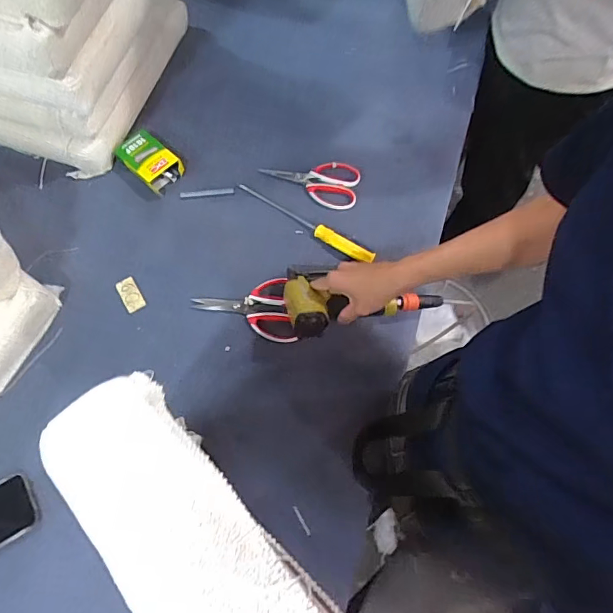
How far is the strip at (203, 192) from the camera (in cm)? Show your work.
Edge pixels: (179, 196), (234, 191)
Actual span across the view: about 10.6 cm
Span in pixels = sqrt((234 - 179)^2 + (196 - 191)^2) = 55 px
Focal length: about 450 px
Depth = focal length * actual span / span in pixels = 450 * 10.6 / 55 = 86.7 cm
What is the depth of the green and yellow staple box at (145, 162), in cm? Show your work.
Edge pixels: (126, 139), (175, 182)
Actual span across the view: about 12.5 cm
Span in pixels = sqrt((175 - 126)^2 + (182 - 139)^2) = 65 px
Depth = focal length * actual span / span in pixels = 450 * 12.5 / 65 = 86.5 cm
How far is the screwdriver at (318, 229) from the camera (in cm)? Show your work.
Edge pixels: (237, 186), (372, 262)
Actual span across the view: about 28.1 cm
Span in pixels = sqrt((372 - 237)^2 + (262 - 186)^2) = 155 px
Depth = focal length * actual span / span in pixels = 450 * 28.1 / 155 = 81.6 cm
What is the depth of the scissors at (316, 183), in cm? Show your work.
Edge pixels: (259, 172), (360, 172)
Actual span across the view: about 19.5 cm
Span in pixels = 360 - 259 = 101 px
Depth = focal length * actual span / span in pixels = 450 * 19.5 / 101 = 86.9 cm
